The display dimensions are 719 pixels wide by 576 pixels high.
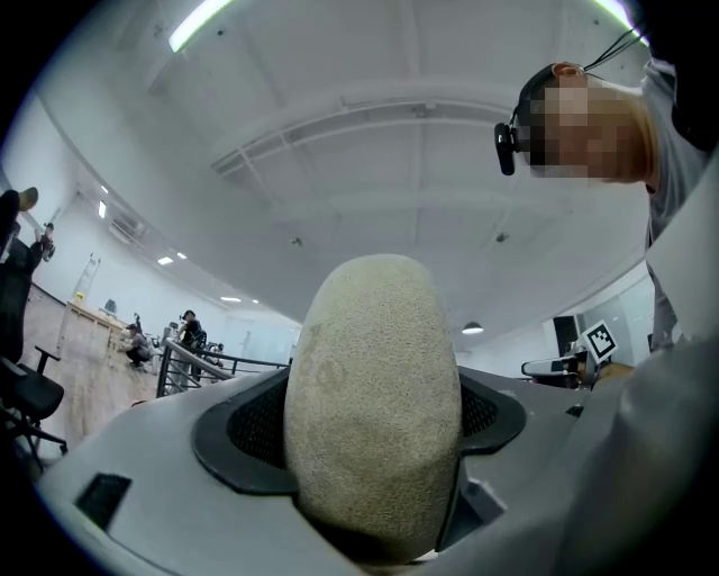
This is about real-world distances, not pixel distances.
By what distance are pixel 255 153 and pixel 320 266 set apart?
330.2 centimetres

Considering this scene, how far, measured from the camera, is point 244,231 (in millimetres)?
2738

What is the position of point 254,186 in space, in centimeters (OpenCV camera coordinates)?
(-195.4, -180.9, 245.9)

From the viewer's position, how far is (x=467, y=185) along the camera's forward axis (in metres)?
2.15

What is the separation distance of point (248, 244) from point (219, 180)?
4.214 ft

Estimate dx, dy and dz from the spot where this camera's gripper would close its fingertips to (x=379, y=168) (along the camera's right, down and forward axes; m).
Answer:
(0.214, -1.787, 2.056)

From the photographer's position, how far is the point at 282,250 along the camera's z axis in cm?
373.2

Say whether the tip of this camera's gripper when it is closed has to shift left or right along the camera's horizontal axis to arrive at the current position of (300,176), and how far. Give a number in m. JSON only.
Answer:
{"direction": "left", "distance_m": 1.019}

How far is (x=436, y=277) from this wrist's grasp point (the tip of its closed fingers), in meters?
5.02

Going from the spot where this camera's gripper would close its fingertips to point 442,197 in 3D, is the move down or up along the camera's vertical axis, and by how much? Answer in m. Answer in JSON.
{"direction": "up", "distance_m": 1.535}

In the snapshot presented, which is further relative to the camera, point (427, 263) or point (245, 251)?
point (427, 263)

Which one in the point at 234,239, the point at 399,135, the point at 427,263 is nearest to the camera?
the point at 399,135

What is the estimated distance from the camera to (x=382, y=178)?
2.32m

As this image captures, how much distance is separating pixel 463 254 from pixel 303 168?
12.268ft

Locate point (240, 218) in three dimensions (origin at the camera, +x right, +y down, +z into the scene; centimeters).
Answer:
(-226.6, -126.5, 260.6)

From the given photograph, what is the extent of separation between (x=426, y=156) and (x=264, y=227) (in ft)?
10.59

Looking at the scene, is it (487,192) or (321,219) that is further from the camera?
(321,219)

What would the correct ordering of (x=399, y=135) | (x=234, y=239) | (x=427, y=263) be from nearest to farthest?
(x=399, y=135), (x=234, y=239), (x=427, y=263)

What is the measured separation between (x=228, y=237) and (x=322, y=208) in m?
1.79

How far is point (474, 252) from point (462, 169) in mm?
2139

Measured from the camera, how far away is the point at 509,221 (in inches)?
97.16

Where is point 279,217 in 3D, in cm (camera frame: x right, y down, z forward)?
(-176.4, -145.3, 317.8)

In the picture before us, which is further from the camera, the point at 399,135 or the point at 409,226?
the point at 409,226

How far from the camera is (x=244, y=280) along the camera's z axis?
294.3cm

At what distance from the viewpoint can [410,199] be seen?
2607mm

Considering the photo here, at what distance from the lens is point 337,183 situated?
8.122 feet

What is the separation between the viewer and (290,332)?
6459mm
